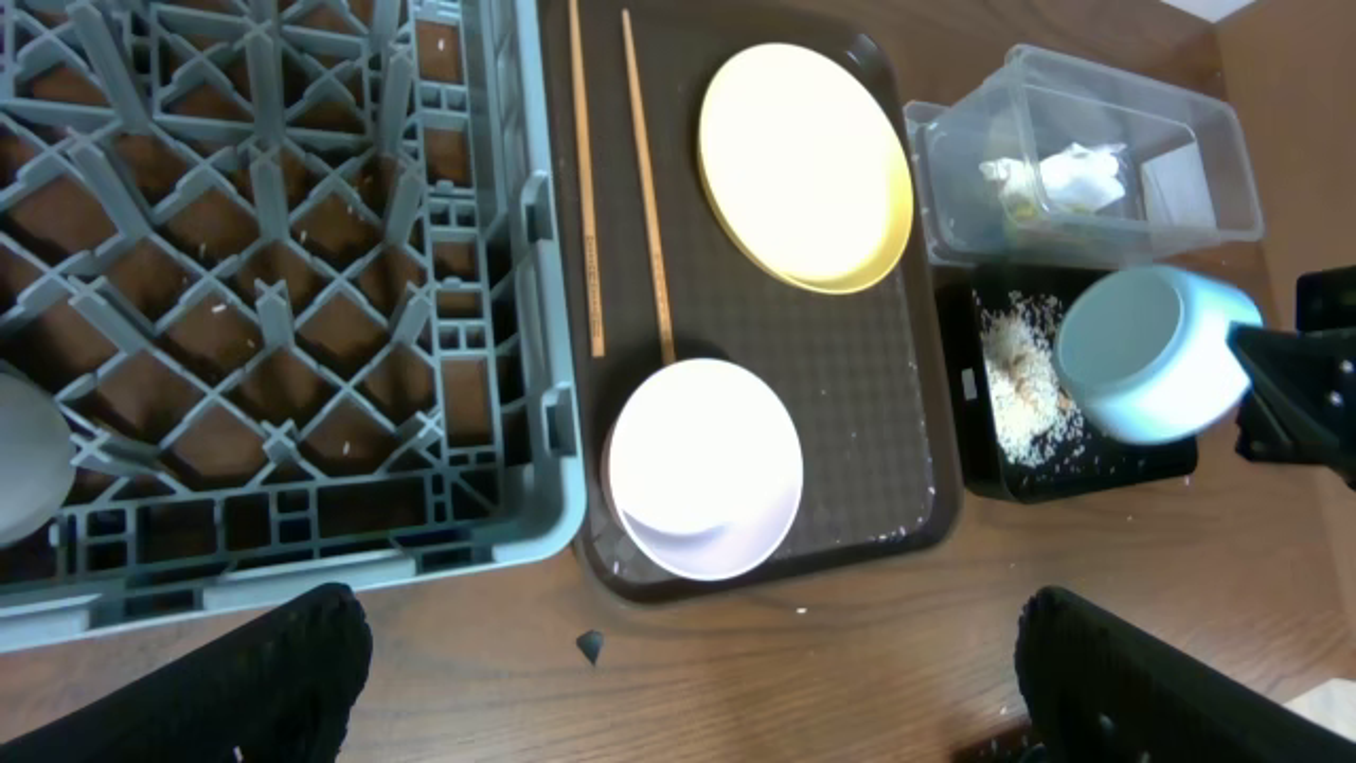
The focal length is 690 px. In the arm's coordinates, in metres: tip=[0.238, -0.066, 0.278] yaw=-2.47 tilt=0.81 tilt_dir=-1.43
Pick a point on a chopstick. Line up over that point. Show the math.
Chopstick: at (632, 75)
Going straight down, the gripper lands at: (442, 568)
Gap right in the picture ≈ 0.107 m
Gap up in the picture ≈ 0.306 m
Picture right, in the arm's axes = (cos(yaw), sin(yaw)) = (cos(-2.47), sin(-2.47)) = (-0.783, -0.622)
Picture up, in the arm's axes = (-sin(yaw), cos(yaw)) = (0.622, -0.783)
Move = gap right · picture right + gap up · picture up = 0.107 · (-0.783, -0.622) + 0.306 · (0.622, -0.783) = (0.107, -0.306) m
Goal = tip + move = (0.238, -0.066) + (0.107, -0.306) = (0.345, -0.372) m
Distance to move = √(0.107² + (-0.306)²) = 0.324 m
Lined up already (within 0.02 m)? 0.324 ≥ 0.02, so no
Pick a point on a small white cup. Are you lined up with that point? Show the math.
Small white cup: at (1155, 380)
Going straight down, the gripper lands at: (442, 568)
Gap right in the picture ≈ 0.381 m
Gap up in the picture ≈ 0.103 m
Picture right, in the arm's axes = (cos(yaw), sin(yaw)) = (cos(-2.47), sin(-2.47)) = (-0.783, -0.622)
Picture up, in the arm's axes = (-sin(yaw), cos(yaw)) = (0.622, -0.783)
Move = gap right · picture right + gap up · picture up = 0.381 · (-0.783, -0.622) + 0.103 · (0.622, -0.783) = (-0.234, -0.318) m
Goal = tip + move = (0.238, -0.066) + (-0.234, -0.318) = (0.004, -0.384) m
Distance to move = √((-0.234)² + (-0.318)²) = 0.395 m
Lined up (within 0.02 m)? 0.395 ≥ 0.02, so no
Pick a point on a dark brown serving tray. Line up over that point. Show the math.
Dark brown serving tray: at (844, 350)
Going straight down, the gripper lands at: (442, 568)
Gap right in the picture ≈ 0.280 m
Gap up in the picture ≈ 0.144 m
Picture right, in the arm's axes = (cos(yaw), sin(yaw)) = (cos(-2.47), sin(-2.47)) = (-0.783, -0.622)
Picture up, in the arm's axes = (-sin(yaw), cos(yaw)) = (0.622, -0.783)
Move = gap right · picture right + gap up · picture up = 0.280 · (-0.783, -0.622) + 0.144 · (0.622, -0.783) = (-0.130, -0.287) m
Goal = tip + move = (0.238, -0.066) + (-0.130, -0.287) = (0.108, -0.353) m
Distance to move = √((-0.130)² + (-0.287)²) = 0.315 m
Lined up already (within 0.02 m)? 0.315 ≥ 0.02, so no
